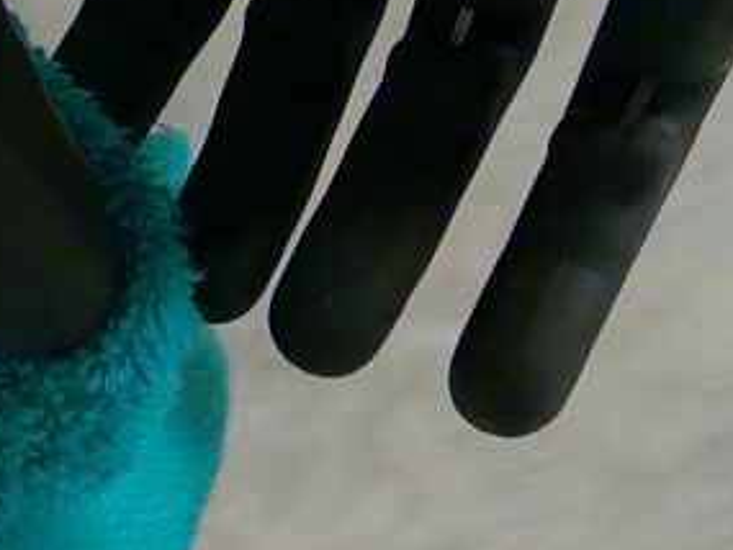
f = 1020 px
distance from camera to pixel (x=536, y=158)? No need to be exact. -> 57 centimetres.
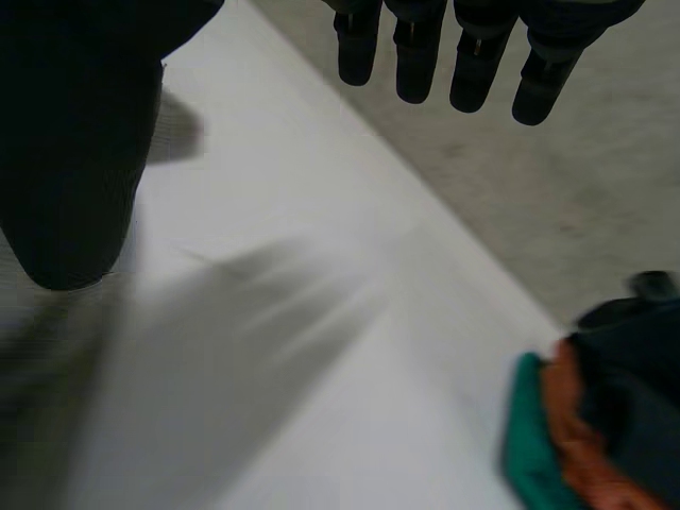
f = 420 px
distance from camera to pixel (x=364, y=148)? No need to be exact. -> 60 centimetres.
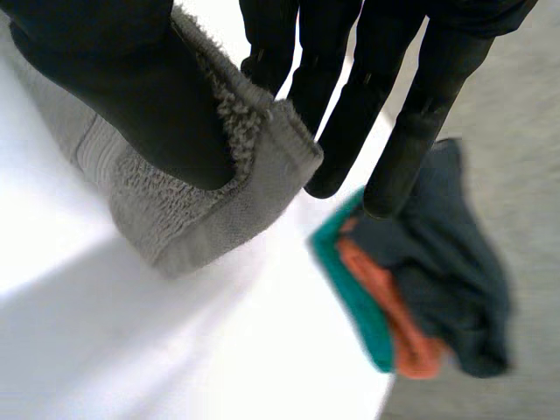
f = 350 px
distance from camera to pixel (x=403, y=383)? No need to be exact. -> 103 centimetres.
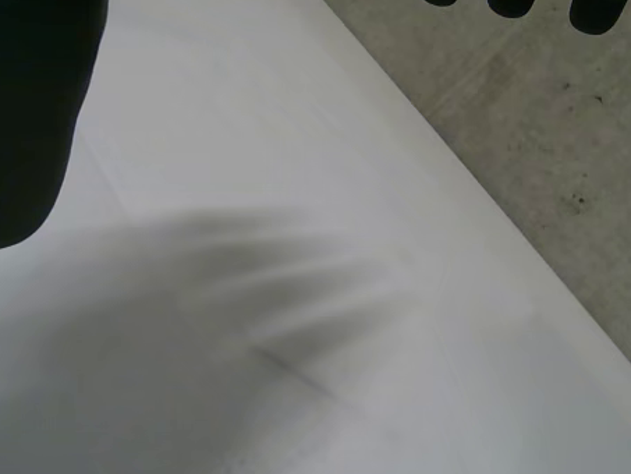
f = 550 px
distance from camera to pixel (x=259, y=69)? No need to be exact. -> 42 centimetres.
